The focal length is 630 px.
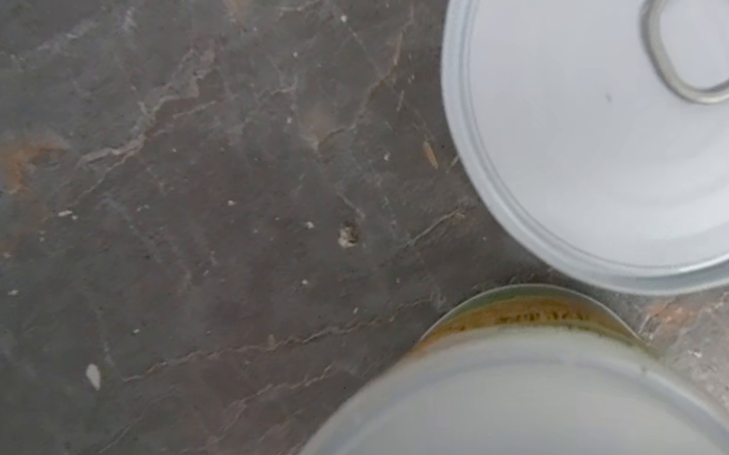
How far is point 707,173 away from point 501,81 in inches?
1.54

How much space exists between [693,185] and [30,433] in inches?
7.48

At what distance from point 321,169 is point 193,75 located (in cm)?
4.2

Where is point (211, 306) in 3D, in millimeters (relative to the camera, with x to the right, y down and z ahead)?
(-39, 21, 189)

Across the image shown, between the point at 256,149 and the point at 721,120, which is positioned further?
the point at 256,149

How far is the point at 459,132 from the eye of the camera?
10.8cm

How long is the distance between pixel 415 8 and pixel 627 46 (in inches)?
3.20

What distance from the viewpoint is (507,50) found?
106mm

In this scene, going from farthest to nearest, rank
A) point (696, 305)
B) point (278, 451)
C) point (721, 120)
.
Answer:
point (278, 451) > point (696, 305) > point (721, 120)

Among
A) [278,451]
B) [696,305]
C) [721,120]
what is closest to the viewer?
[721,120]

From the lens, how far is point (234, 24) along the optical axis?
0.612 feet

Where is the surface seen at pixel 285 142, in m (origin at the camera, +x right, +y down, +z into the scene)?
(-0.019, -0.022, 0.183)

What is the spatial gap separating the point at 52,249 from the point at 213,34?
0.072 meters

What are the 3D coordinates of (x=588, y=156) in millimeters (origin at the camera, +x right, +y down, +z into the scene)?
(39, -12, 103)

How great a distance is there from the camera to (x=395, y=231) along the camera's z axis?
175 mm

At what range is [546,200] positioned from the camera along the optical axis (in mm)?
105

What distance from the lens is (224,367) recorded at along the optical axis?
0.188 m

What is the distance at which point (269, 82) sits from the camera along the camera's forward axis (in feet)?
0.604

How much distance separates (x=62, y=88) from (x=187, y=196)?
44 mm

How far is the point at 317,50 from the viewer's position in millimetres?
180

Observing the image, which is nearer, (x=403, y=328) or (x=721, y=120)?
(x=721, y=120)

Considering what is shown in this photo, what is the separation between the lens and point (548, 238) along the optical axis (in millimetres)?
105

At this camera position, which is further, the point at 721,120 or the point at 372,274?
the point at 372,274
